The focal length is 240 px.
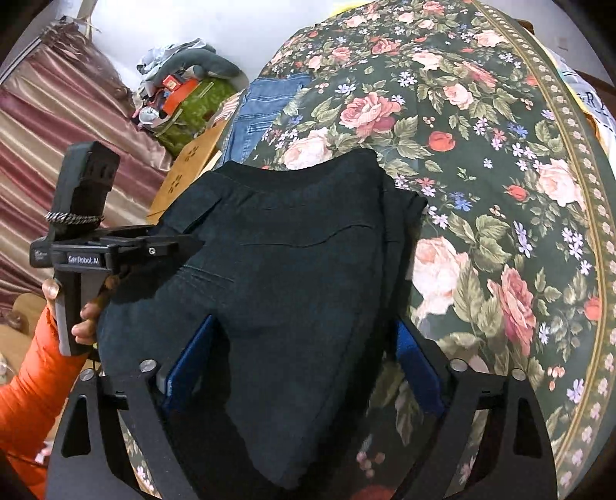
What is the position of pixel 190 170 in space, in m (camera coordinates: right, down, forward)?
(-0.351, -0.268, 0.667)

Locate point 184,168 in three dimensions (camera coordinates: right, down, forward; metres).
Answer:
(-0.402, -0.299, 0.715)

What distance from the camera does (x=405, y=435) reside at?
2.92 inches

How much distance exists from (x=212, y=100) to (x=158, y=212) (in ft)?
3.422

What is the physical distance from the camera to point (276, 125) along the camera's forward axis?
10.86 inches

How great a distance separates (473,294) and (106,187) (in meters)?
0.310

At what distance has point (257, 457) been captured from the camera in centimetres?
6.9

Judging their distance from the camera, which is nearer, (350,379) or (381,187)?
(350,379)

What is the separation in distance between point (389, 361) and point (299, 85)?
1.728 feet

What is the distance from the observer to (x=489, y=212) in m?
0.135

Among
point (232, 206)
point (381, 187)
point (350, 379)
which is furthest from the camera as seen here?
point (232, 206)

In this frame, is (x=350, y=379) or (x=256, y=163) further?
(x=256, y=163)

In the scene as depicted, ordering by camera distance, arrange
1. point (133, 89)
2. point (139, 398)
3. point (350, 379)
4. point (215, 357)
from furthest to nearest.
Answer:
point (133, 89)
point (215, 357)
point (350, 379)
point (139, 398)

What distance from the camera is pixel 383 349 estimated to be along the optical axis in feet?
0.329

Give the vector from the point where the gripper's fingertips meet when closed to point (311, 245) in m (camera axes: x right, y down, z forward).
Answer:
(0.004, -0.042, 0.000)

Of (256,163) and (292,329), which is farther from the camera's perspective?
(256,163)

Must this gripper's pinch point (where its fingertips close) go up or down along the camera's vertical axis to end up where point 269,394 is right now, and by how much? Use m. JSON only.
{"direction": "down", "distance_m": 0.022}

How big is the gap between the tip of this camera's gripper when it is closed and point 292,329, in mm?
26

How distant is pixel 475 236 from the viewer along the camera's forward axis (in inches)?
4.91

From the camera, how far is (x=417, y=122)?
188 mm

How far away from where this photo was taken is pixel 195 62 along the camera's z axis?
1039 mm

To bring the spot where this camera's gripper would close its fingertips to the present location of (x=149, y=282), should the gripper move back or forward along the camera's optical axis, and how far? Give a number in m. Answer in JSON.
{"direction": "forward", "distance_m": 0.022}

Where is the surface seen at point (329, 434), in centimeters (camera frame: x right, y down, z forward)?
(1.1, 7.1, 7.5)

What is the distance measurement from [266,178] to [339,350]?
0.143 metres

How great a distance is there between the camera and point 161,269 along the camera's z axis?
0.508 feet

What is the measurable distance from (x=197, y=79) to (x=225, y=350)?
1716mm

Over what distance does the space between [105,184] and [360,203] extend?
0.764 feet
